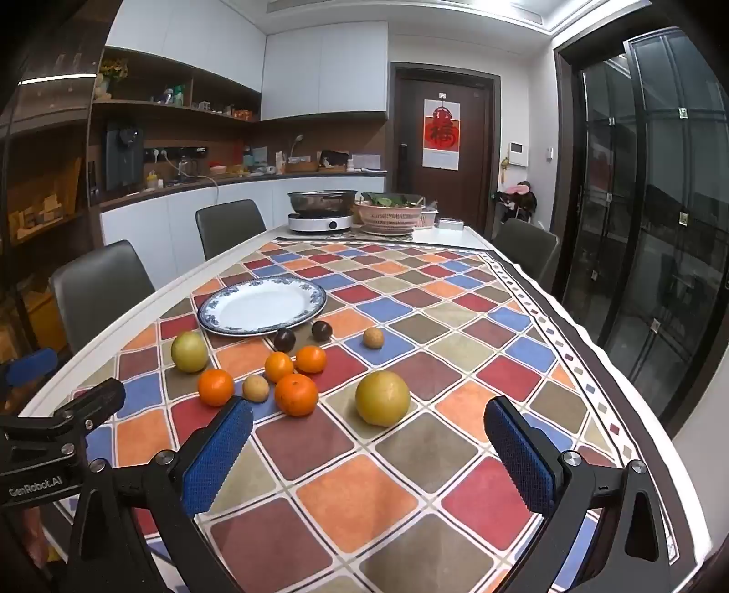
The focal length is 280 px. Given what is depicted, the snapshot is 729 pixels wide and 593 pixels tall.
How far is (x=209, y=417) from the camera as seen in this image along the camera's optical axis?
9.21 inches

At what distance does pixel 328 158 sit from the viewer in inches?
81.12

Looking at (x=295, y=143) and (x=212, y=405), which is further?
(x=295, y=143)

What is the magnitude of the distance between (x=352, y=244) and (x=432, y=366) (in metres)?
0.589

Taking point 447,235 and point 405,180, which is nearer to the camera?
point 447,235

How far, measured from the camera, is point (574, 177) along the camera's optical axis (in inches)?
54.30

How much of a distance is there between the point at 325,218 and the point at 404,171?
1.730m

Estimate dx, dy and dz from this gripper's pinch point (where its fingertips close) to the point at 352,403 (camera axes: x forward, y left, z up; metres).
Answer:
(0.140, 0.017, -0.051)

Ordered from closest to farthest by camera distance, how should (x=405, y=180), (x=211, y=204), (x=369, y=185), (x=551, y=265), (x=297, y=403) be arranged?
(x=297, y=403), (x=551, y=265), (x=211, y=204), (x=369, y=185), (x=405, y=180)

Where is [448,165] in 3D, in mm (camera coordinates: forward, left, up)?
(2215, -717, 1344)

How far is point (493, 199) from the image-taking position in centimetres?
210.8

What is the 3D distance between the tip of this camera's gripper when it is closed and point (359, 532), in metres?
0.115

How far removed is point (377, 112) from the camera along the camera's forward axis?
5.654 ft

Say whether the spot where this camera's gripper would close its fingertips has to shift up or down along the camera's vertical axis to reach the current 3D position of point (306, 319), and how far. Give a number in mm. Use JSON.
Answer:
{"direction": "up", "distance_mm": 30}

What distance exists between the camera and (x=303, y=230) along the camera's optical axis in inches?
36.94

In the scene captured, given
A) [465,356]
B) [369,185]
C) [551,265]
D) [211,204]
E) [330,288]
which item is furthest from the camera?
[369,185]

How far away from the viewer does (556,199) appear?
153.2 centimetres

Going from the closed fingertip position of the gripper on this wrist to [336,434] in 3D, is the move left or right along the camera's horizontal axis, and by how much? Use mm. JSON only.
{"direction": "left", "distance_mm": 29}

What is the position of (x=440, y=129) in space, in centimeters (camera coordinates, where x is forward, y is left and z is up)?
(207.0, -64.2, 165.3)

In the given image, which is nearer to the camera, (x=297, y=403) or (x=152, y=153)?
(x=297, y=403)

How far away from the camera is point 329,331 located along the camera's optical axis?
36.1 centimetres

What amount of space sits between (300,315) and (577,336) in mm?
459

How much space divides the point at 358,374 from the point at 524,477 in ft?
0.812

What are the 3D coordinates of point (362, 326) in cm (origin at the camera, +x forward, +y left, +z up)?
(40.1, 0.9, -1.8)

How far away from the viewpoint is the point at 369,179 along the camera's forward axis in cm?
195.2

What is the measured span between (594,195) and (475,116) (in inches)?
52.71

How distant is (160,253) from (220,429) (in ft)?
4.205
